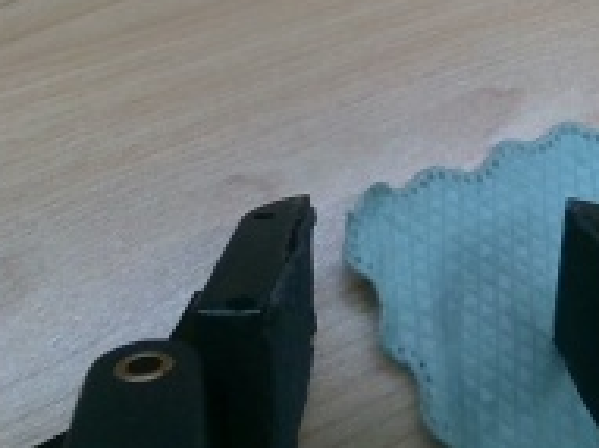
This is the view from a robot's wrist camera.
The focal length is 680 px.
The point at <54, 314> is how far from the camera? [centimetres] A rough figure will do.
Approximately 11 cm.

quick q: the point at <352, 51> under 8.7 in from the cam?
Yes.

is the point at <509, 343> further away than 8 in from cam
No.

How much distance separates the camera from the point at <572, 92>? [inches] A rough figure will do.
Approximately 5 in.

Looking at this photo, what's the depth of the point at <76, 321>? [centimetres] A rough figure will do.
Approximately 11 cm.

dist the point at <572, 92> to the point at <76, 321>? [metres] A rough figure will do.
Approximately 0.10 m.

